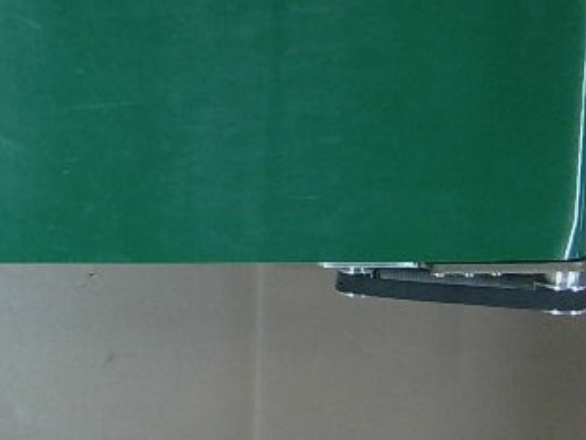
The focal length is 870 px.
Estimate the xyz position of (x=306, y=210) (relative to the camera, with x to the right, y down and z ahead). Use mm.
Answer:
(6, -5, 426)

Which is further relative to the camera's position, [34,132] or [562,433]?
[562,433]

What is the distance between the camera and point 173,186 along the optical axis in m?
0.42

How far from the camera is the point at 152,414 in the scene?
522 millimetres

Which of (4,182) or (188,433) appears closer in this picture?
(4,182)

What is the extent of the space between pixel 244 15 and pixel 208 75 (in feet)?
0.11

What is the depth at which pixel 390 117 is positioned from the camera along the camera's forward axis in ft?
1.38

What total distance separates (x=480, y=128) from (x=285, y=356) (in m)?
0.18

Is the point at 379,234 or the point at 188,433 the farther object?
the point at 188,433

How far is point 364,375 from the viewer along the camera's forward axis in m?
0.53

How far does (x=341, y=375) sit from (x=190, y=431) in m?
0.10

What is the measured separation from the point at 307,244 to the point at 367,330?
11.3 cm

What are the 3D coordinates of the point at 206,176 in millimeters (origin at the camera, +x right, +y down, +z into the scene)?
(-42, -21, 418)

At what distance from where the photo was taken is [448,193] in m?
0.43

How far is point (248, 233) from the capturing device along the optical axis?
0.43 metres

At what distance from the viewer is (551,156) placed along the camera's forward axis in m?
0.43

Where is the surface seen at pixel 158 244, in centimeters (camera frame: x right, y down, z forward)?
(-6.6, 1.2, 42.2)

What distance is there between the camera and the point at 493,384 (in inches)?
21.18

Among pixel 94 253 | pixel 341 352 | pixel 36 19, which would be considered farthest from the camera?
pixel 341 352

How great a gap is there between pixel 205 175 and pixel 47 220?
0.08 m

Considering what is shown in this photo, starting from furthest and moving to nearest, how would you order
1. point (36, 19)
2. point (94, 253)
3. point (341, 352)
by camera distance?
point (341, 352), point (94, 253), point (36, 19)

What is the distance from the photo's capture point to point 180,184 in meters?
0.42

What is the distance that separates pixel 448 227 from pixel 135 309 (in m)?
0.19
